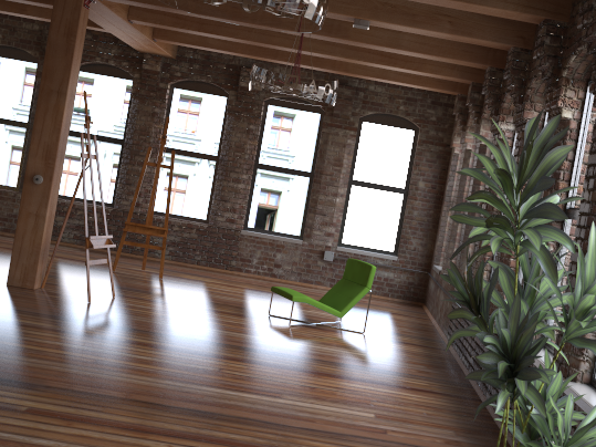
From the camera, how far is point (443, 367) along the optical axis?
382 inches

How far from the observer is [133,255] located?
15305mm

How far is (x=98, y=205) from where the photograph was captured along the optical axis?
50.7 feet

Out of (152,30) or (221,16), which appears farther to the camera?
(152,30)

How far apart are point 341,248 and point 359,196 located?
2.85 feet

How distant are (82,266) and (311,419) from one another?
7.09 m

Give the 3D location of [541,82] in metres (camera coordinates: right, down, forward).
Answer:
(2.12, -1.23, 8.38)

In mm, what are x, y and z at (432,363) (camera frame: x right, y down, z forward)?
(1366, 1418, 9860)

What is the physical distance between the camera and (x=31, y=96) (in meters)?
15.5

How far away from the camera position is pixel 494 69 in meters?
10.2

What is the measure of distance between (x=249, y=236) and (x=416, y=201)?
263 centimetres

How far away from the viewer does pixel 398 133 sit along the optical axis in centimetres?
1523

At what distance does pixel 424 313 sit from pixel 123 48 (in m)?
6.07

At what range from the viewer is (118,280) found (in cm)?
1232

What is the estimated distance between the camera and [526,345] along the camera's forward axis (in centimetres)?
425

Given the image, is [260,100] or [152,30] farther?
[260,100]

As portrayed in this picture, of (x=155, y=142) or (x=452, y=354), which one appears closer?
(x=452, y=354)

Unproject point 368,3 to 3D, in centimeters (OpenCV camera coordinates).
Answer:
(64, -197, 875)

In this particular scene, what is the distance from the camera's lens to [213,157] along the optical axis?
50.4 feet

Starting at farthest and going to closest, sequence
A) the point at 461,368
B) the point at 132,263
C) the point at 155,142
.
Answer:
the point at 155,142 → the point at 132,263 → the point at 461,368

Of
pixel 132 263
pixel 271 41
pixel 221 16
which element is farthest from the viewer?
pixel 132 263

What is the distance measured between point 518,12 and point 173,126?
890 cm

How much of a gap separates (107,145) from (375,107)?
13.7 ft
